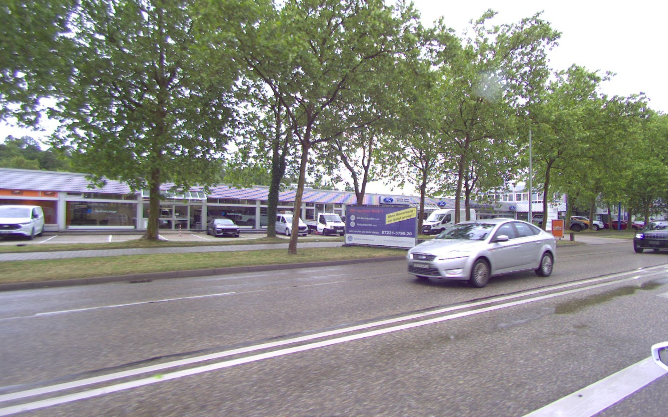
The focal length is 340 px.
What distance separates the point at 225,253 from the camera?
40.0 feet

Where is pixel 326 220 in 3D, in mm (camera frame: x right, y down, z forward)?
(-898, 773, 30487)

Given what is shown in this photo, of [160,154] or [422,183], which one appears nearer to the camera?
[160,154]

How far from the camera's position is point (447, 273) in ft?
29.6

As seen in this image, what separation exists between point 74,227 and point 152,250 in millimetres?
18057

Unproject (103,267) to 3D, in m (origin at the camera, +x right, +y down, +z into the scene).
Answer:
(-6.36, 1.47, 9.34)

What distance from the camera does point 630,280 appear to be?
26.7 feet

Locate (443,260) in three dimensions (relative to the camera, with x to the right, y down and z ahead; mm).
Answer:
(2547, 1132, 8188)

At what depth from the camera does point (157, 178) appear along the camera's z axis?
13112 mm

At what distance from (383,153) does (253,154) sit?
10289 mm

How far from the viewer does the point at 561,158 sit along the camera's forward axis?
2152 cm

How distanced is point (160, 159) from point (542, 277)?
1268 cm

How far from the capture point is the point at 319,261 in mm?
11922

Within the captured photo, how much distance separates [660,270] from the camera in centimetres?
965

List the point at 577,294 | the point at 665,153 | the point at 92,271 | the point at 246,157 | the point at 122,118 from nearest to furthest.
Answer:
the point at 577,294, the point at 92,271, the point at 122,118, the point at 246,157, the point at 665,153

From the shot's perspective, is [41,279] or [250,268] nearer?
[41,279]

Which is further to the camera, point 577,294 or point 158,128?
point 158,128

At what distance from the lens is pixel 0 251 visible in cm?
1167

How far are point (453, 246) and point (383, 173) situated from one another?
19305 millimetres

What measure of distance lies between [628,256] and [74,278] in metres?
18.2

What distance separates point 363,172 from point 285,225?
10030 mm

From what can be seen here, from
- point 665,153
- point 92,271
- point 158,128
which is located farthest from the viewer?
point 665,153

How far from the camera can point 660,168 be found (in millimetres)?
29641
